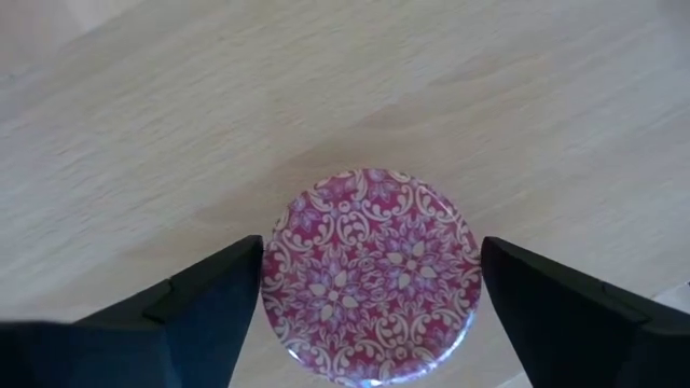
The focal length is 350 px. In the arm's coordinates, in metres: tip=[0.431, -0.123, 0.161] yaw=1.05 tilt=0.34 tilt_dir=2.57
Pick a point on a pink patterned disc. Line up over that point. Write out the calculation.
Pink patterned disc: at (369, 274)
Spot straight below the gripper: (377, 252)
Error right in the image ≈ -0.004 m
Error up in the image ≈ -0.003 m
Image right, in the arm's axes = (cos(yaw), sin(yaw)) = (cos(1.05), sin(1.05)) = (0.498, 0.867)
Image up, in the arm's axes = (-sin(yaw), cos(yaw)) = (-0.867, 0.498)
Move = error right × image right + error up × image up = -0.004 × (0.498, 0.867) + (-0.003) × (-0.867, 0.498) = (0.001, -0.005) m
New position = tip + move = (0.431, -0.123) + (0.001, -0.005) = (0.432, -0.128) m
Length of the move = √(0.001² + (-0.005)²) = 0.005 m
Already lined up (within 0.02 m)? 0.005 < 0.02, so yes
